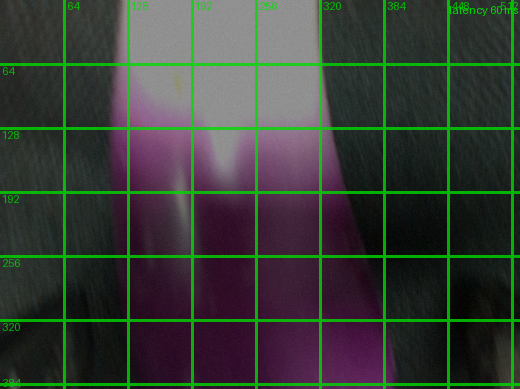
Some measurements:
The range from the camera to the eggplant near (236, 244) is 64 mm.
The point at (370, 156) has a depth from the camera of 102 mm.
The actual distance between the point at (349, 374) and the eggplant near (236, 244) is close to 31 mm.
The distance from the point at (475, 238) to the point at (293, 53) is 77 mm.
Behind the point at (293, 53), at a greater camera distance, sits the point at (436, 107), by 32 mm.
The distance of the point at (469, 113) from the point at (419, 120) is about 12 mm.
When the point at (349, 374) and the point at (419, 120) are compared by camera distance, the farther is the point at (419, 120).
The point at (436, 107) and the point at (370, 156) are 19 mm apart.
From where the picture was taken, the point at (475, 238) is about 109 mm away.
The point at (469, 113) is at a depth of 98 mm.
